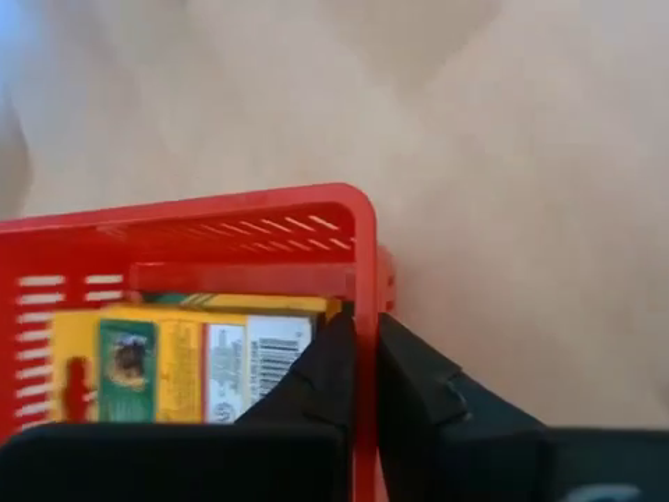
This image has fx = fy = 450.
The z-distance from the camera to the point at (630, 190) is 127 mm.
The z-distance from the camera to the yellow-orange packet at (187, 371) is 142 mm.
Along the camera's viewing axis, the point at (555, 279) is 133 mm out.
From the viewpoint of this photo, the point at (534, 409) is 132 mm away.
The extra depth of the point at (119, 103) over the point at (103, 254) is 61 mm.
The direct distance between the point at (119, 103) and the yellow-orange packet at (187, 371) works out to 169 mm.
